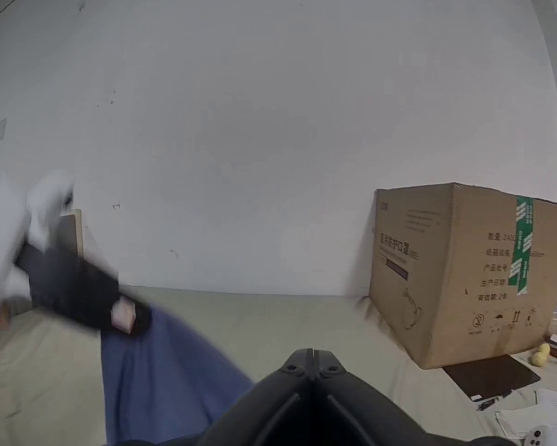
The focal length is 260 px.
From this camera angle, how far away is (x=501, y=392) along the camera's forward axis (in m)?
0.38

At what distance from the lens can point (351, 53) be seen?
1.06 metres

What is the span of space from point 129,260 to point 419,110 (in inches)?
63.70

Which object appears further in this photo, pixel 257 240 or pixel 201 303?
pixel 257 240

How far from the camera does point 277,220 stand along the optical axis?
3.785 ft

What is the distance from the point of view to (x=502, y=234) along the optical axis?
0.51 m

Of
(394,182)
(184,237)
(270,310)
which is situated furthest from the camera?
(184,237)

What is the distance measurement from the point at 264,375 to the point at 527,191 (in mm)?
1647

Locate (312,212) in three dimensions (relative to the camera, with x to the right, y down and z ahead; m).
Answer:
(0.149, -0.047, 1.143)

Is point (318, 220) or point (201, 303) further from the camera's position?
point (318, 220)

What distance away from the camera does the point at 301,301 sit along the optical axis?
1080 millimetres

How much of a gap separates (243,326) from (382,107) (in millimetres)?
1100

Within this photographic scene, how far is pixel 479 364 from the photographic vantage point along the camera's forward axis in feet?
1.70

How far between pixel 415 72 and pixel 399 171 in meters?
0.54

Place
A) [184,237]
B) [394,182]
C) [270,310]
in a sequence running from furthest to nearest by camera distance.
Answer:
[184,237], [394,182], [270,310]

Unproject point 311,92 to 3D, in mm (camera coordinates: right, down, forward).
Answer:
(134, -595, 1095)

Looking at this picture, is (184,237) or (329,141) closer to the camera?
(329,141)

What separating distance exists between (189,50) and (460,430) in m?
1.71

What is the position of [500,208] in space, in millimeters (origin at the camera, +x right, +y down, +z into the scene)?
(559, -50, 502)

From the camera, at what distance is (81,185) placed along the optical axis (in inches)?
47.10

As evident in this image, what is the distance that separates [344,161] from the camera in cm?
111.5

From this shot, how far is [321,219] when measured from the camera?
1143mm

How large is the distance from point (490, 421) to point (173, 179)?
1.40m
